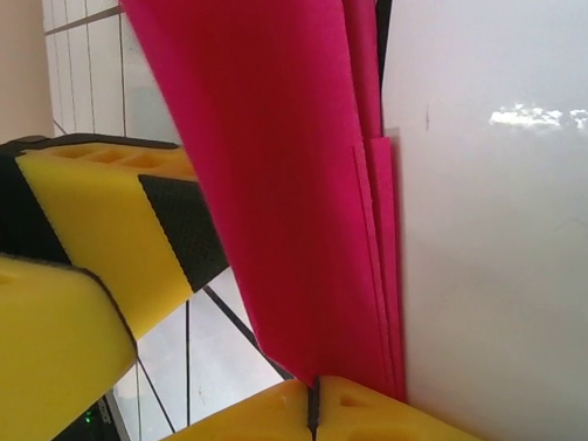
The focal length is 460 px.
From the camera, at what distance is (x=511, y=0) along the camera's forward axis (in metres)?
0.059

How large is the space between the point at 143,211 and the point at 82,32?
0.969 feet

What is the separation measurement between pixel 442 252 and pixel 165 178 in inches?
2.28

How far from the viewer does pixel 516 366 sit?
63 mm

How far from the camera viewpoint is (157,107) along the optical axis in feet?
0.645

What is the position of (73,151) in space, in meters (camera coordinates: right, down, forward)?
(-0.058, -0.018, 0.122)

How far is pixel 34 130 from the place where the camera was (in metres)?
0.610

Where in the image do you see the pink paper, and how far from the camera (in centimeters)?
(283, 159), 8.3 centimeters

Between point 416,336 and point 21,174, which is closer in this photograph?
point 416,336

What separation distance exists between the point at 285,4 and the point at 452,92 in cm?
3.1

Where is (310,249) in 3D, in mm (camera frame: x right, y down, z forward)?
(3, 5, 86)

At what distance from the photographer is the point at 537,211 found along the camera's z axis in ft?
0.191

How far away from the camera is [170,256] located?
104 millimetres

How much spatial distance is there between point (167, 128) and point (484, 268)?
151 mm

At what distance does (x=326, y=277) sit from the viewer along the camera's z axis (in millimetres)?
86

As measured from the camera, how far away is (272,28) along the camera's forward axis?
77 millimetres

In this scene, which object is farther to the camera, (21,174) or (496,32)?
(21,174)

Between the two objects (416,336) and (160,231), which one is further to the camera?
(160,231)
